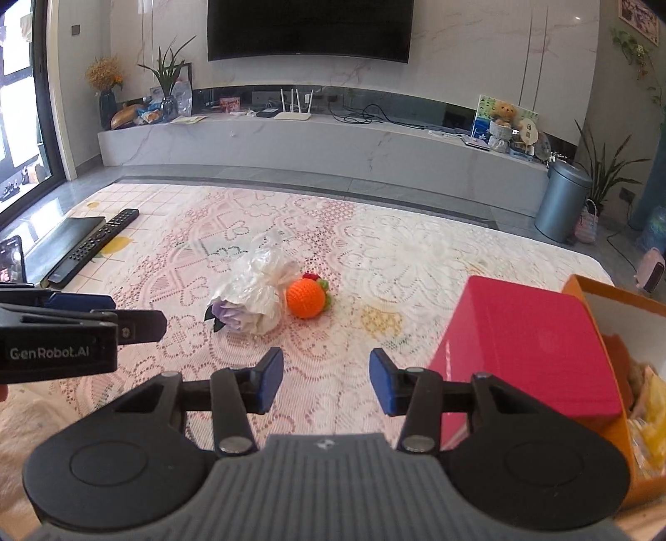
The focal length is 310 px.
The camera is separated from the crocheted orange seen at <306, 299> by 31.7 centimeters.
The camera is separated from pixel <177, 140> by 171.2 centimeters.
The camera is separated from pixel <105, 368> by 10.1 centimeters.
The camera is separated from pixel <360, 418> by 25.3 centimeters.
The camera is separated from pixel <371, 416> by 25.4 centimeters.
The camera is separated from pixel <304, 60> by 147.5 centimeters.
